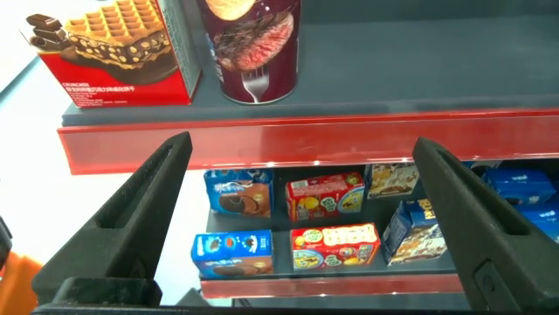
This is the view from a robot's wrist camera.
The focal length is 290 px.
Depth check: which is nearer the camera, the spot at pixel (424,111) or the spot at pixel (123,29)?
spot at pixel (123,29)
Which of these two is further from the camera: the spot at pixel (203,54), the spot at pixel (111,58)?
spot at pixel (203,54)
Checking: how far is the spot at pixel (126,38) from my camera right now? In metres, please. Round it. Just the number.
0.18
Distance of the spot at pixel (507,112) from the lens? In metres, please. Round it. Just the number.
0.22
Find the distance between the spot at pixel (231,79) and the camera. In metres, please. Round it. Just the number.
0.21
